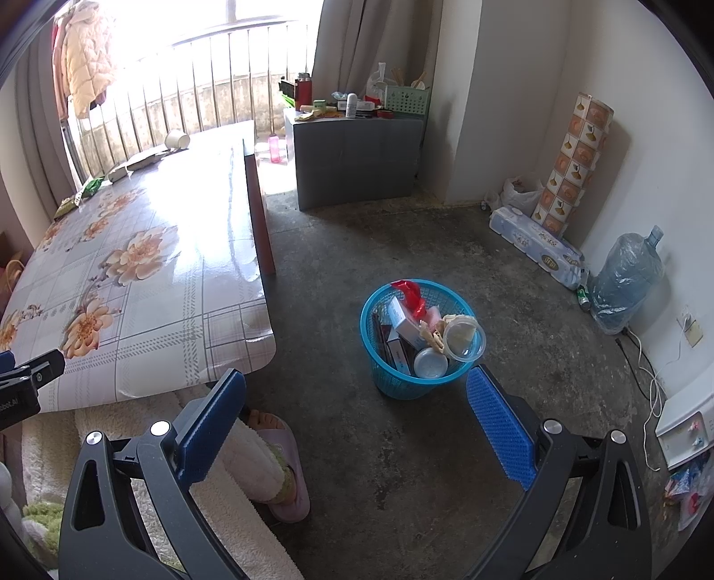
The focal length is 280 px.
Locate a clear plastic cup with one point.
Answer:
(464, 339)

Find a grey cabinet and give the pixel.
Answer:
[357, 161]

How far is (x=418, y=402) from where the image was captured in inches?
24.95

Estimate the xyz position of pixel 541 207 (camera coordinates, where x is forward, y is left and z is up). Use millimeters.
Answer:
(1034, -881, 413)

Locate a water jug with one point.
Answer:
[625,281]

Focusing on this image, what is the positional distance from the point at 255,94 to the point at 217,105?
1.027ft

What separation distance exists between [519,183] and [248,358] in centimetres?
152.4

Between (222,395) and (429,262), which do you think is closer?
(222,395)

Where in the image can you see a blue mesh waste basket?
(393, 379)

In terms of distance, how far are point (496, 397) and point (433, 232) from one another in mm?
1081

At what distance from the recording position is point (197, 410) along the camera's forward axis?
75 mm

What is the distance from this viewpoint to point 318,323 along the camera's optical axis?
2.554ft

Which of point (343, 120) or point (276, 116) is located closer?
point (343, 120)

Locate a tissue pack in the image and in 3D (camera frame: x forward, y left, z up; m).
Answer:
(536, 246), at (0.985, -0.779, 0.211)

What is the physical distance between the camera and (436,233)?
3.570 ft

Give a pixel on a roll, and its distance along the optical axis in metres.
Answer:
(571, 165), 0.786 metres

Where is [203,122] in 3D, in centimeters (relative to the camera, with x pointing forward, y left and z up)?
(161.1, 120.6, 137.5)

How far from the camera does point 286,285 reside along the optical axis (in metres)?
0.868

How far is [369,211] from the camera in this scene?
3.830 ft

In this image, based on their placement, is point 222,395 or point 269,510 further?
point 269,510

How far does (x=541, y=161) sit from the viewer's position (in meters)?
1.098

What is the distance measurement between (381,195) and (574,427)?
1.208 m

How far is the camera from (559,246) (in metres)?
0.966
